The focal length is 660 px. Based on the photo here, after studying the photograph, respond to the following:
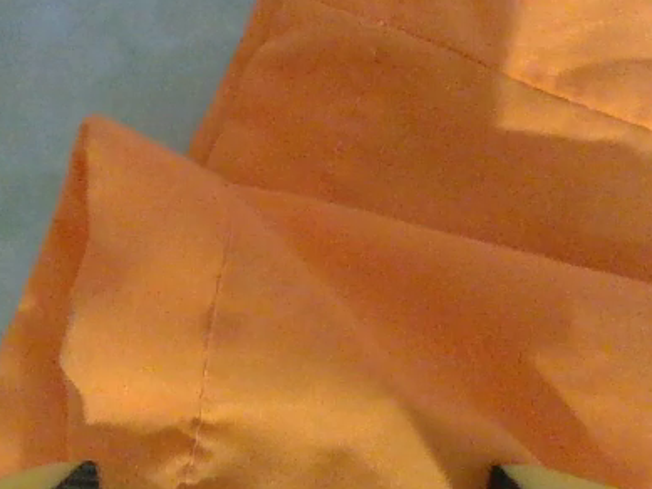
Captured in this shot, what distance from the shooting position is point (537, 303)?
4.11 inches

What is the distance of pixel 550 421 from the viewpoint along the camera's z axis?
97 mm

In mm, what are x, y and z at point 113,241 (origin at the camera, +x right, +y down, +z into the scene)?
(-31, 0, 94)

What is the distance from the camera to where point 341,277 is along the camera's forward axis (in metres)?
0.104

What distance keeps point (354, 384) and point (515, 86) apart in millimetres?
58

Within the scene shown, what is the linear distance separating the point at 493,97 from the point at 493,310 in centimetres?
3.6

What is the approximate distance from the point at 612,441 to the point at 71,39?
111 mm

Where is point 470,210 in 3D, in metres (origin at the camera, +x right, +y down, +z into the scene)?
(0.024, -0.006, 0.113)

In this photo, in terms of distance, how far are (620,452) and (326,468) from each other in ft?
0.140

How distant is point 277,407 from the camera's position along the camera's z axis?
0.091 meters

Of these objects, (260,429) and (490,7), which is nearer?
(260,429)

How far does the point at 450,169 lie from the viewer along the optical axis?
0.113m

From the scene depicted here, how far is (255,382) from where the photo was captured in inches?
3.60

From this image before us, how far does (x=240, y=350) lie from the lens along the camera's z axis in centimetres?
9.2

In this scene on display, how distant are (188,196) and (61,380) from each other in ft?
0.119

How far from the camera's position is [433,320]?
0.105 m

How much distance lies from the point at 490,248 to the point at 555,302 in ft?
0.043

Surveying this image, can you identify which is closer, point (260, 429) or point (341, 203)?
point (260, 429)

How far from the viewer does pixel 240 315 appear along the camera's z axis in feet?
0.304

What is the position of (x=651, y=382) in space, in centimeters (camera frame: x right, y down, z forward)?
(4.7, 2.0, 9.7)

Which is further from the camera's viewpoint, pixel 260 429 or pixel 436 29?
pixel 436 29
